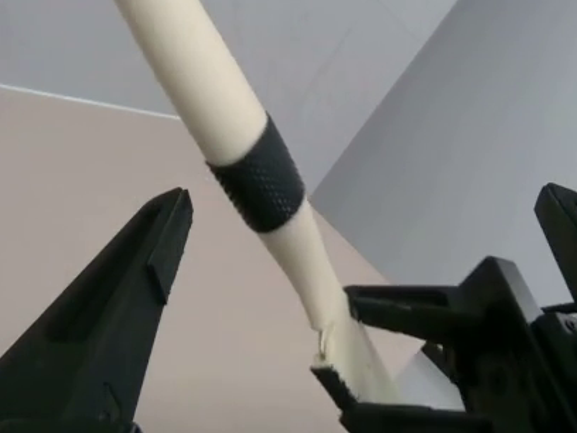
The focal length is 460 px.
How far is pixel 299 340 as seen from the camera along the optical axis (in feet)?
1.863

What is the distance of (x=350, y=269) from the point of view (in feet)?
2.672

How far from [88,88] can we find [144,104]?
9.4 centimetres

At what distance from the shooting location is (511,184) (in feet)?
3.260

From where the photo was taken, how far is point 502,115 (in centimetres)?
100.7

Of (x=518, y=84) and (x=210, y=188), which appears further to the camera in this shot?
(x=518, y=84)

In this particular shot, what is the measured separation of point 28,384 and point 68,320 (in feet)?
0.051

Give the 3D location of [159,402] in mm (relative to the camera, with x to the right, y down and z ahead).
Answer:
(-103, 151, 385)

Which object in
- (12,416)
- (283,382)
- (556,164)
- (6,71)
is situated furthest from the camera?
(556,164)

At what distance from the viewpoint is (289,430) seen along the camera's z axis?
44.3 centimetres

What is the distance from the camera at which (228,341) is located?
0.495 m

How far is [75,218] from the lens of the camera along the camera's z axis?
0.508 m

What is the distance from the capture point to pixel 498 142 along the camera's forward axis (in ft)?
3.314

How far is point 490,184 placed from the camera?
1014mm

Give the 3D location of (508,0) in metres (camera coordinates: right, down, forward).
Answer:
(0.485, -0.475, 1.002)

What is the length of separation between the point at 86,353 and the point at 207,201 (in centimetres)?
63.3

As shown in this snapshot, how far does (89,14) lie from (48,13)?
4.7 cm

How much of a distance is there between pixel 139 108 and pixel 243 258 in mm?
334

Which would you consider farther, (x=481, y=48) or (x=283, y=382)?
(x=481, y=48)

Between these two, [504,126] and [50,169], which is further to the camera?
[504,126]

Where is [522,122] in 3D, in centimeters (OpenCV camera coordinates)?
(51.3, -20.5, 98.6)

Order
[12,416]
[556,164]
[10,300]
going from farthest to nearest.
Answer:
[556,164], [10,300], [12,416]

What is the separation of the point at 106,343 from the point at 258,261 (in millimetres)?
578
